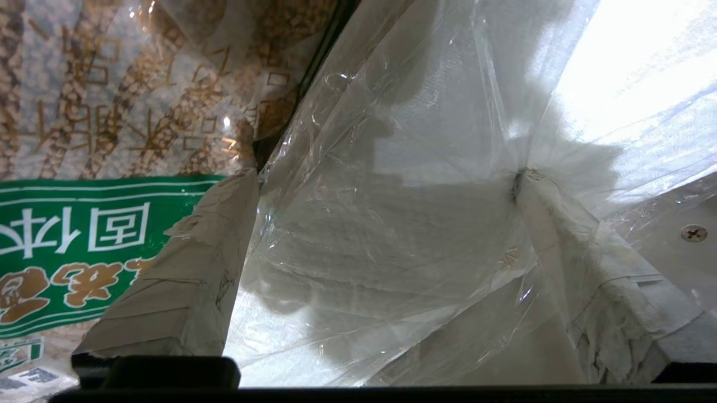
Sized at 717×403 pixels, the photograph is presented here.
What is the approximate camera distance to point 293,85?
0.125 meters

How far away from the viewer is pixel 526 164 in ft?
0.432

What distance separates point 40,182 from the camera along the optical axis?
0.373 ft

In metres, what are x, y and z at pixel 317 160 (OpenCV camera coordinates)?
(-0.015, -0.014, 0.122)

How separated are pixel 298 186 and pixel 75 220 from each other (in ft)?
0.258

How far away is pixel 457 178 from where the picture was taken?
0.131 meters

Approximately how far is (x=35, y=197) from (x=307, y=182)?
0.088m

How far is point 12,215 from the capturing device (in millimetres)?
115

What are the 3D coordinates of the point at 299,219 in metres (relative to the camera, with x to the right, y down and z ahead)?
(-0.022, 0.006, 0.131)

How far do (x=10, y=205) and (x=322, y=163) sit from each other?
3.94 inches

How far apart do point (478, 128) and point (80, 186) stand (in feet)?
0.441

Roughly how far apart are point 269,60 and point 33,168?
8.1 centimetres

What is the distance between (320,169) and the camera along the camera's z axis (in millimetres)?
123

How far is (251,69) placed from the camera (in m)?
0.119

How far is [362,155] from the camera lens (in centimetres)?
12.3

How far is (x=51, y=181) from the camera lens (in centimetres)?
11.5

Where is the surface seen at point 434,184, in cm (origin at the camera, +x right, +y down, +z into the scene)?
(2.7, -0.6, 13.1)
